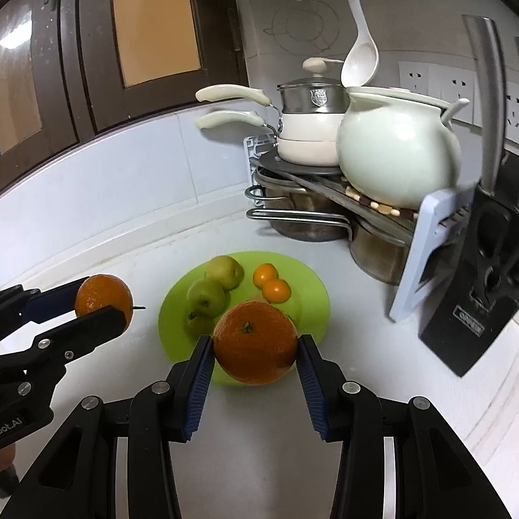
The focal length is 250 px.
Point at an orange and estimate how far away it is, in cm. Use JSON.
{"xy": [254, 337], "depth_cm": 10.3}
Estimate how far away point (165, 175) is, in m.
0.449
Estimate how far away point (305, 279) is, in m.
0.332
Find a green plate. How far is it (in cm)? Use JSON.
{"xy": [308, 305], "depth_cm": 30.2}
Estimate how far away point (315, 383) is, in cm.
8.2
